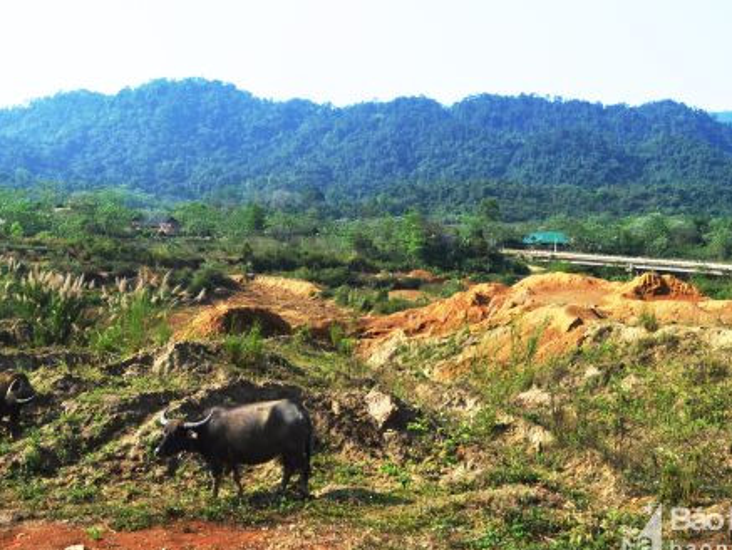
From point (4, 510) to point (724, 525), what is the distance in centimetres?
823

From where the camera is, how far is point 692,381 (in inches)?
615

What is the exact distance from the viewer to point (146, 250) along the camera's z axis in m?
60.7

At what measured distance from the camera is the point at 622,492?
32.9 feet

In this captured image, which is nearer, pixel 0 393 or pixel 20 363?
pixel 0 393

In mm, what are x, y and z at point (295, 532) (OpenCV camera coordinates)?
(-769, 2809, 8664)

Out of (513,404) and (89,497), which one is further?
(513,404)

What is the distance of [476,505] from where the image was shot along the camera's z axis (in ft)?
30.9

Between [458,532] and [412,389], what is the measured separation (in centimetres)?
901

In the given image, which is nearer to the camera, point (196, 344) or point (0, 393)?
point (0, 393)

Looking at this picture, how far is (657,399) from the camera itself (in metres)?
14.9

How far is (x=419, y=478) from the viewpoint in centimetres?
1090

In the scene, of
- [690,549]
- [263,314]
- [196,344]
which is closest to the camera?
[690,549]

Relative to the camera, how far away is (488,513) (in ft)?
30.1

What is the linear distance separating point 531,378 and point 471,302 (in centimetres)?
1201

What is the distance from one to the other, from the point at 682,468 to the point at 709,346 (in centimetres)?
750

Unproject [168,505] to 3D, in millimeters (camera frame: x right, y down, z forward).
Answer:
(-2357, 2746, 9431)

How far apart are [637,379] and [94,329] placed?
11562 millimetres

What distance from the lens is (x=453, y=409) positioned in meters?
15.6

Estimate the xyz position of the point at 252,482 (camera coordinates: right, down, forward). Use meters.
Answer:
(-1.52, 2.77, 10.59)

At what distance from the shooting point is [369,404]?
495 inches

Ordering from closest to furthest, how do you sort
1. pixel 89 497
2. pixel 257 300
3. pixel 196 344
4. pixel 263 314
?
pixel 89 497 < pixel 196 344 < pixel 263 314 < pixel 257 300

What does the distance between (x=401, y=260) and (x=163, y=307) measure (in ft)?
171
